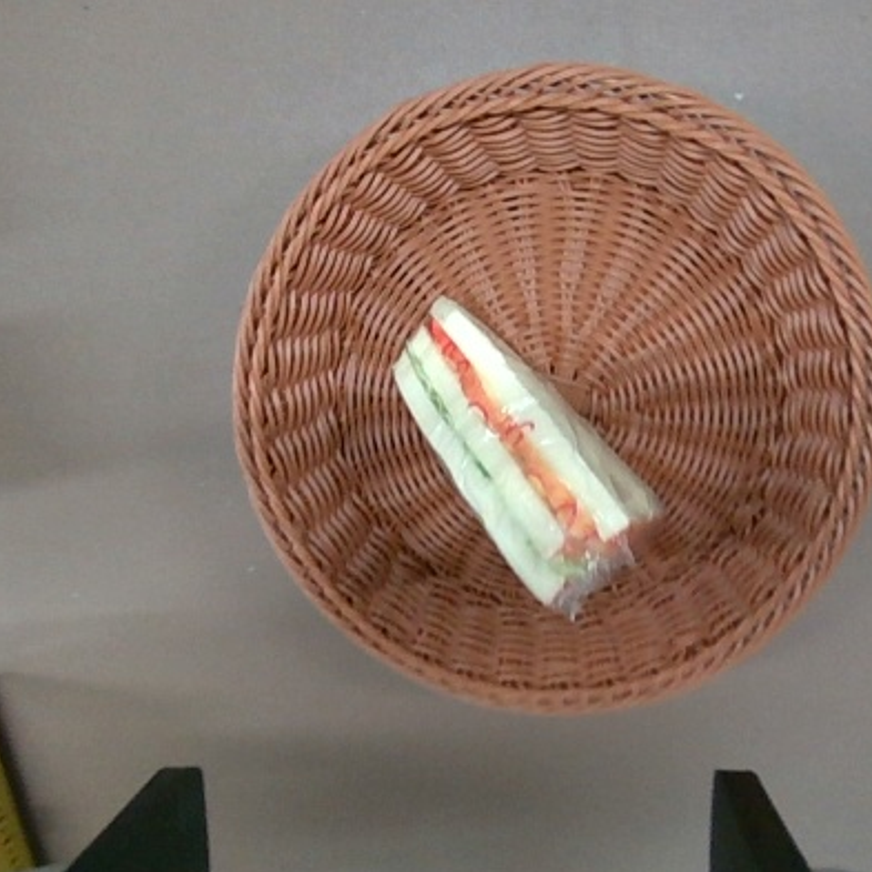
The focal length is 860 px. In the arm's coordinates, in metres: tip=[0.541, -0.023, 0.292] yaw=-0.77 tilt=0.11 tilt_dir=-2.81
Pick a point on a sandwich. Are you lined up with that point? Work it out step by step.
Sandwich: pixel (518, 453)
Spot straight below the gripper: (519, 518)
Offset right in the picture ≈ 0.000 m
Offset up in the picture ≈ 0.022 m
Picture right, in the arm's axes = (cos(yaw), sin(yaw)) = (cos(-0.77), sin(-0.77)) = (0.718, -0.696)
Picture up, in the arm's axes = (-sin(yaw), cos(yaw)) = (0.696, 0.718)
Move = offset right × picture right + offset up × picture up = 0.000 × (0.718, -0.696) + 0.022 × (0.696, 0.718) = (0.015, 0.016) m
New position = tip + move = (0.541, -0.023) + (0.015, 0.016) = (0.556, -0.007) m
Length of the move = √(0.015² + 0.016²) = 0.022 m
Lined up (within 0.02 m)? 0.022 ≥ 0.02, so no
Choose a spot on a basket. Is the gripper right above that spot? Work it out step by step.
Basket: pixel (746, 251)
Spot straight below the gripper: (519, 518)
Offset right in the picture ≈ 0.102 m
Offset up in the picture ≈ 0.100 m
Picture right, in the arm's axes = (cos(yaw), sin(yaw)) = (cos(-0.77), sin(-0.77)) = (0.718, -0.696)
Picture up, in the arm's axes = (-sin(yaw), cos(yaw)) = (0.696, 0.718)
Move = offset right × picture right + offset up × picture up = 0.102 × (0.718, -0.696) + 0.100 × (0.696, 0.718) = (0.143, 0.001) m
New position = tip + move = (0.541, -0.023) + (0.143, 0.001) = (0.684, -0.022) m
Length of the move = √(0.143² + 0.001²) = 0.143 m
Lined up (within 0.02 m)? 0.143 ≥ 0.02, so no
